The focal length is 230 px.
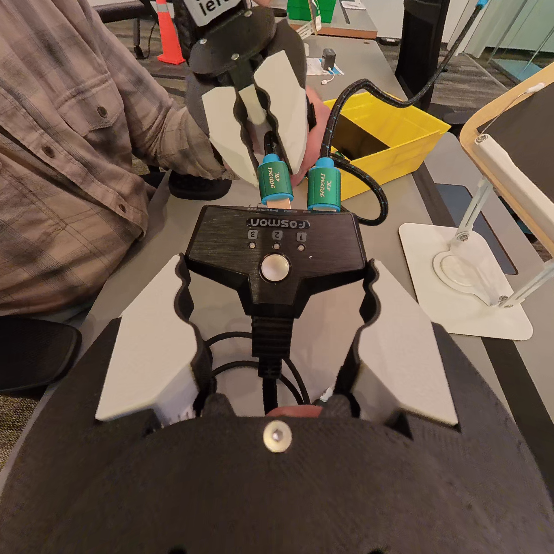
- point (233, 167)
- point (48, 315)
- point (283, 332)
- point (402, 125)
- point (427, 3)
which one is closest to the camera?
point (283, 332)

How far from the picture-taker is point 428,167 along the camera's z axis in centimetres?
58.3

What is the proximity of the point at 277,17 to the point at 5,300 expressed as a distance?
6.832 feet

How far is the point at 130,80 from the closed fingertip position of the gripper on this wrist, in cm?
40.9

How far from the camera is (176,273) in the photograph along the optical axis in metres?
0.109

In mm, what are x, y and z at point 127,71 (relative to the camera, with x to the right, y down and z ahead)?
(-222, -304, 345)

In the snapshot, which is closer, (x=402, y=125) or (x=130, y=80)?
(x=130, y=80)

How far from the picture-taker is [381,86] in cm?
100.9

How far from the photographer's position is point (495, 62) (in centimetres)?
342.5

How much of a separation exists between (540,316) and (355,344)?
490 mm

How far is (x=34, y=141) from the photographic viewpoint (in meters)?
0.245

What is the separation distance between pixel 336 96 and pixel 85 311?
1.096 m

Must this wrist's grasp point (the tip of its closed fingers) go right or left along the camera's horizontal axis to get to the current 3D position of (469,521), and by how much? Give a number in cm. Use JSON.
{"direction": "right", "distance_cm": 3.2}

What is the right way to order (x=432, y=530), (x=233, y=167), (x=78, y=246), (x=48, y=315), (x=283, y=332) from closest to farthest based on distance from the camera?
(x=432, y=530), (x=283, y=332), (x=233, y=167), (x=78, y=246), (x=48, y=315)

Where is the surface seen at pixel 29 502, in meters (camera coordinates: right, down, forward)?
(-0.046, 0.042, 0.043)

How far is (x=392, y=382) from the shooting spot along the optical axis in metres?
0.064

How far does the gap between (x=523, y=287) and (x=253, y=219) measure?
1.229ft

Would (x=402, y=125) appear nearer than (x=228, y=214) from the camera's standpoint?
No

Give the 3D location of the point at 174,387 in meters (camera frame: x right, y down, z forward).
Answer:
(-0.028, 0.030, 0.064)

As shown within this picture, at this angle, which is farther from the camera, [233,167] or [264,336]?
[233,167]

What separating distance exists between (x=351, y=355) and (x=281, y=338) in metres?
0.050

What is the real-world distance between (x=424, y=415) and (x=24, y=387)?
0.382 m

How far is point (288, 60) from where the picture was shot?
0.525 feet

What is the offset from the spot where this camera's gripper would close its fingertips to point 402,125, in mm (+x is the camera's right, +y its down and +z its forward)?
(299, -347, 401)

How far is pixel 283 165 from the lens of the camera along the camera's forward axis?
14.1cm

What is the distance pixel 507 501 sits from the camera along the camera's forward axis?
0.146 ft

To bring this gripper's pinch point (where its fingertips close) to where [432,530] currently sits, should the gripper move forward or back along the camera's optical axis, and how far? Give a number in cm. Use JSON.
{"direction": "back", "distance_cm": 11.4}
